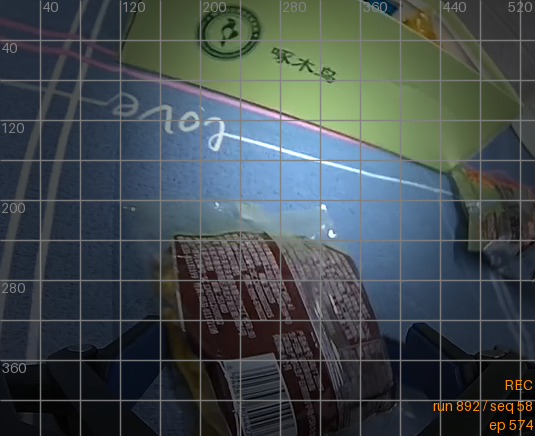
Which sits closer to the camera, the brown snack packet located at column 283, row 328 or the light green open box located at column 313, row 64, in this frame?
The brown snack packet
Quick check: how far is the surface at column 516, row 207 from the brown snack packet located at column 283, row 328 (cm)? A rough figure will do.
24 centimetres
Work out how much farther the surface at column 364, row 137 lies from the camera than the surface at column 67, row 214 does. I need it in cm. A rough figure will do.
15 centimetres
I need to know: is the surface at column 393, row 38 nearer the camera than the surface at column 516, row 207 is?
Yes
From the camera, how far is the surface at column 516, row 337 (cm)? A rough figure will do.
29 centimetres
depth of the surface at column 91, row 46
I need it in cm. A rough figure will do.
23 centimetres
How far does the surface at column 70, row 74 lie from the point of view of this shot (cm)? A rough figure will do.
21 centimetres
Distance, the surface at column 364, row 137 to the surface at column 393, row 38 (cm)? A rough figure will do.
9 centimetres
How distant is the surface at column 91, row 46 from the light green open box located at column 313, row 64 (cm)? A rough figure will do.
13 centimetres
